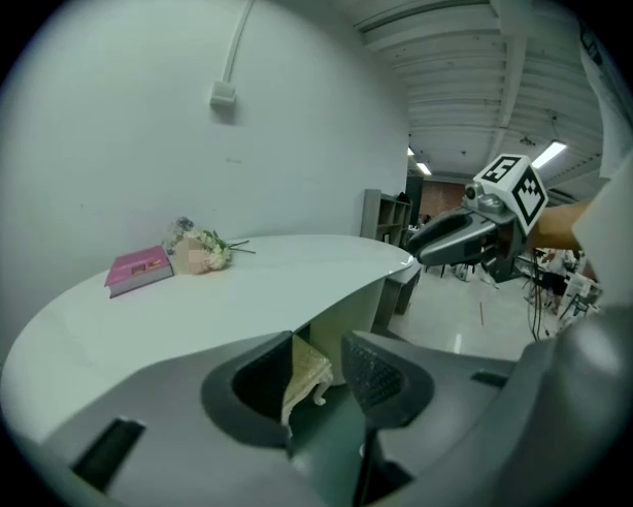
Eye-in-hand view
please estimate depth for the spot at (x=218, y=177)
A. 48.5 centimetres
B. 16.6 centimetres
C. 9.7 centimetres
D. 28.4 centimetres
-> A. 48.5 centimetres
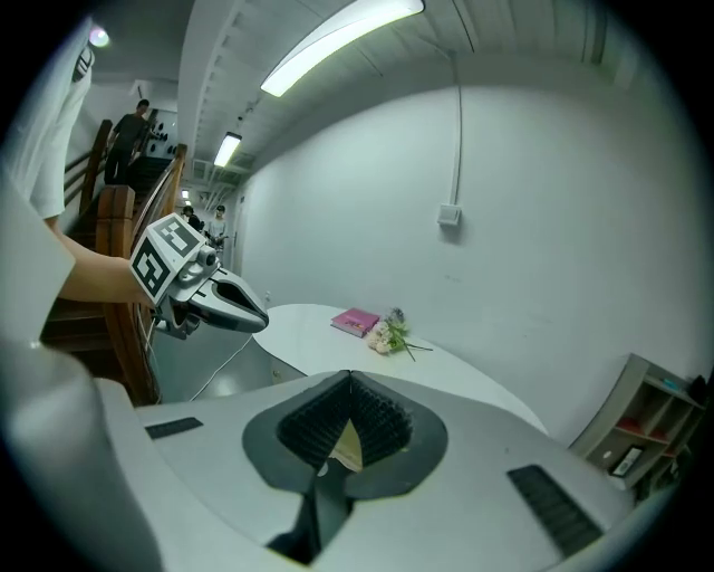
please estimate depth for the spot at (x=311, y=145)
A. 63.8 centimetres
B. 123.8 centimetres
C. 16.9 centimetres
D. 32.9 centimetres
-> B. 123.8 centimetres
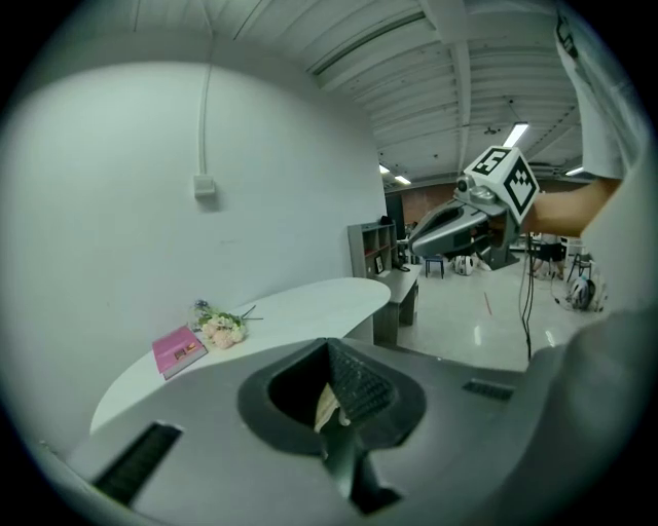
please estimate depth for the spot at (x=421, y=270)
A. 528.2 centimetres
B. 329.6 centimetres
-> B. 329.6 centimetres
